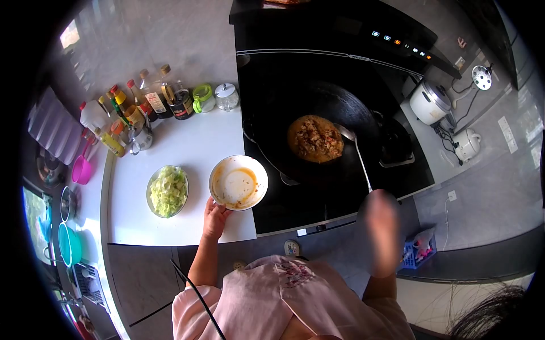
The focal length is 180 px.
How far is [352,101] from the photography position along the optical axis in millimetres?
572

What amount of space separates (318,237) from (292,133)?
3.216ft

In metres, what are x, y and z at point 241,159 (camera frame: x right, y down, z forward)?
(-0.161, -0.030, 0.564)

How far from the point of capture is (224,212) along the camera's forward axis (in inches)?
19.76

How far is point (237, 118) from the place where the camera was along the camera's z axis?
2.156 ft

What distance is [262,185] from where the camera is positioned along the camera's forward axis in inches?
21.32

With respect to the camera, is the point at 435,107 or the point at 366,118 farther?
the point at 435,107

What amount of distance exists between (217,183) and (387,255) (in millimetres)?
514

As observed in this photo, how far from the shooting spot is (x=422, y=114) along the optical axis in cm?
79.2

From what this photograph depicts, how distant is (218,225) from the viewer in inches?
17.91

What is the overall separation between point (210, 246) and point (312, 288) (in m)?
0.297

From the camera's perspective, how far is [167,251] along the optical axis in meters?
0.890

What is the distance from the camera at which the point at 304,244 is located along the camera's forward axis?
4.085 ft

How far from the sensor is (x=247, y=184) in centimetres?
54.5

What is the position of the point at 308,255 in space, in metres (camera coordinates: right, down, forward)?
(0.140, 0.673, 1.238)

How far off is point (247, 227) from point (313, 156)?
306mm

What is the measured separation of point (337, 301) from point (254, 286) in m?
0.142

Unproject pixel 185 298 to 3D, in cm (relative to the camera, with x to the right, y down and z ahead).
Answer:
(-23.2, 28.6, 25.1)

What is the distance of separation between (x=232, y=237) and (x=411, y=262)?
1548 mm
